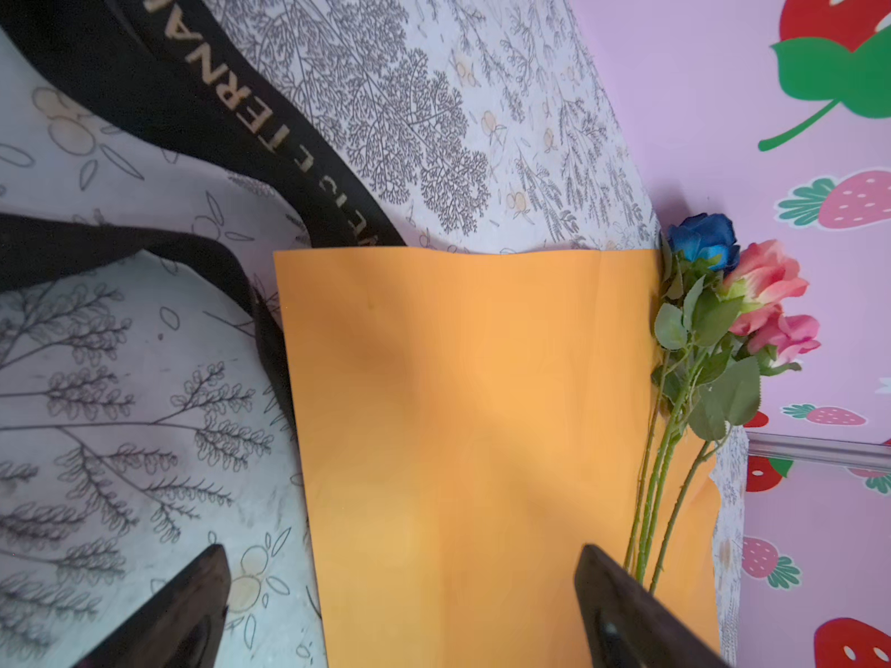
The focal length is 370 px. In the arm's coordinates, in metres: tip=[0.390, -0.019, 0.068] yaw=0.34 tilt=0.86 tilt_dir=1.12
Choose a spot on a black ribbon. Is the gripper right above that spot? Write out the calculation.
Black ribbon: pixel (256, 127)
Spot straight below the gripper: (310, 514)
Gap right in the picture ~ -0.025 m
Gap up in the picture ~ 0.123 m
Picture right, in the arm's axes = (cos(yaw), sin(yaw)) = (cos(0.34), sin(0.34)) = (0.943, 0.333)
Picture up, in the arm's axes = (-sin(yaw), cos(yaw)) = (-0.333, 0.943)
Move = gap right * picture right + gap up * picture up = -0.025 * (0.943, 0.333) + 0.123 * (-0.333, 0.943) = (-0.065, 0.108) m
Goal = tip + move = (0.390, -0.019) + (-0.065, 0.108) = (0.325, 0.089) m
Distance to move = sqrt((-0.065)**2 + 0.108**2) = 0.126 m
Lined up (within 0.02 m)? 0.126 >= 0.02, so no
